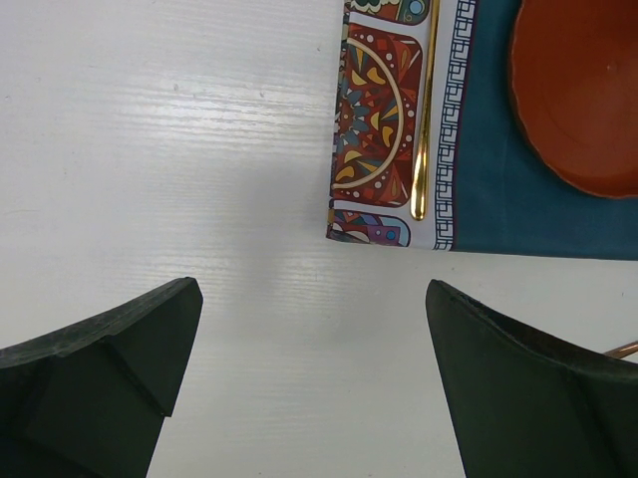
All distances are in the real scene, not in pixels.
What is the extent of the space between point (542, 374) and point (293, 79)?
0.223 metres

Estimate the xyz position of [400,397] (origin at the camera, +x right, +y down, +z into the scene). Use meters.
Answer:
(0.060, 0.121, 0.303)

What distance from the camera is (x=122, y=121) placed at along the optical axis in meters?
0.237

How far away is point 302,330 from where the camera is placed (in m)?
0.280

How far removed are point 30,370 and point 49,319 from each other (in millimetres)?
235

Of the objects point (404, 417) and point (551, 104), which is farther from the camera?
point (404, 417)

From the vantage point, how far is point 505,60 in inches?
9.98

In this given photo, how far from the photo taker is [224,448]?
11.60 inches

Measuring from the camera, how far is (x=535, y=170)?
269 mm

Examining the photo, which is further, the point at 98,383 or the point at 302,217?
the point at 302,217

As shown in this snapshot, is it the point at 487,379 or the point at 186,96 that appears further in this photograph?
the point at 186,96

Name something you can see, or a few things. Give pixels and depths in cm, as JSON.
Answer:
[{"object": "placemat", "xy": [488, 199], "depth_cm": 26.7}, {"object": "dinner table", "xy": [150, 149], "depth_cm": 24.3}]

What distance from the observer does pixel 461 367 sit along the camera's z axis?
0.112 metres

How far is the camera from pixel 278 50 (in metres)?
0.239

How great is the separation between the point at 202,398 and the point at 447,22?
306 mm

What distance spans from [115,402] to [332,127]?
0.204 meters

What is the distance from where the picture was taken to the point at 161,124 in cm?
24.0

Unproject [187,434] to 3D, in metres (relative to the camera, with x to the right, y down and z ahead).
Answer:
(-0.101, 0.143, 0.288)
